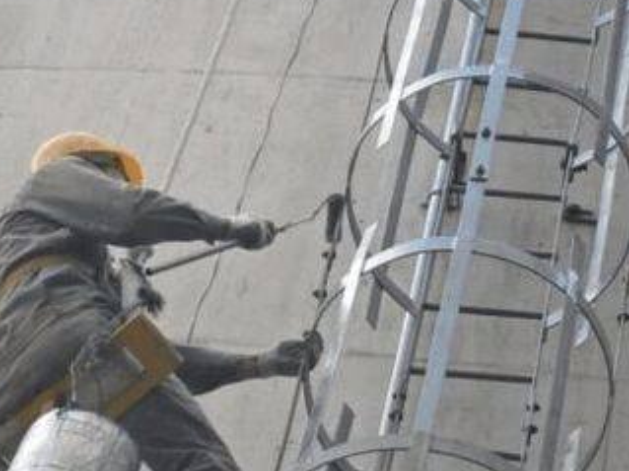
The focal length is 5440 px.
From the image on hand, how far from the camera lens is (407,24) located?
71.3 feet

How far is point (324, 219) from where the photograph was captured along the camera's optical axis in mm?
19863

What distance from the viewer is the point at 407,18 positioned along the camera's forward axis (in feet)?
71.5

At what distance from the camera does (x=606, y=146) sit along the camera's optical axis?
17015 millimetres

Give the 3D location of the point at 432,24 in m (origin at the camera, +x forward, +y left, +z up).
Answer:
(21.67, -0.47, 0.84)

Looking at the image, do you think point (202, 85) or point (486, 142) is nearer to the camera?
point (486, 142)

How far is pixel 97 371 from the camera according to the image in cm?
1569

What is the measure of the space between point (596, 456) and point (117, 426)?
3.03 meters

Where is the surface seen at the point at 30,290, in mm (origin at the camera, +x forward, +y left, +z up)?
(16366, 855, -166)

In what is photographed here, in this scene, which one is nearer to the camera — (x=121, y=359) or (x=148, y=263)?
(x=121, y=359)

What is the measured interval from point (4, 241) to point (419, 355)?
2040 millimetres

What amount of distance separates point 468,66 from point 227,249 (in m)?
1.08

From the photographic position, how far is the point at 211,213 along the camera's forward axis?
1811cm

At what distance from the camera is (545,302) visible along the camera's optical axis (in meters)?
17.7

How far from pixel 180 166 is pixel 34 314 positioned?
4286 mm

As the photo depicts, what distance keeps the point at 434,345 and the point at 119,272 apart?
2309 mm

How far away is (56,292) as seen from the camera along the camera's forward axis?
16336mm

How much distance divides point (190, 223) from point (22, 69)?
5.39 metres

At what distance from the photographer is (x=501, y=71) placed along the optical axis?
16.6 metres

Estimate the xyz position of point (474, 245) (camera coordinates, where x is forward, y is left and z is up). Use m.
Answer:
(15.32, -0.45, -0.03)
